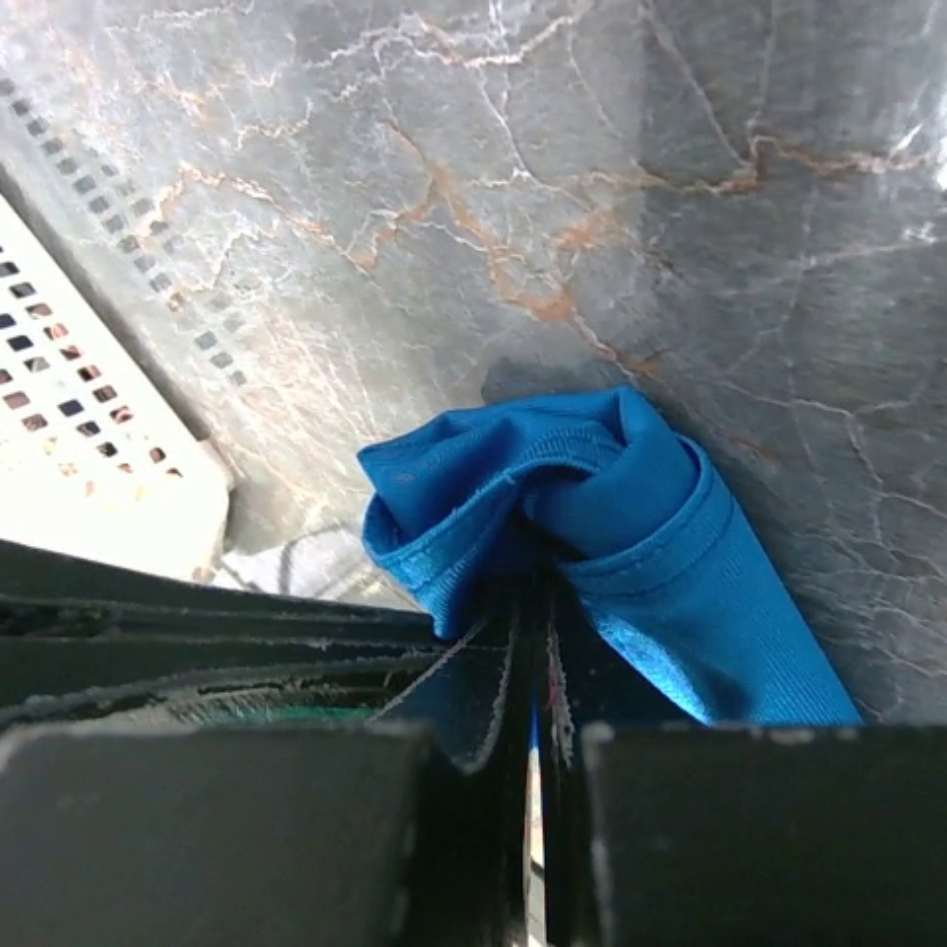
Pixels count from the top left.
The depth at the blue cloth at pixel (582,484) is 104 mm.
The left/right gap between the gripper fingers and the blue cloth measures 7 mm right.
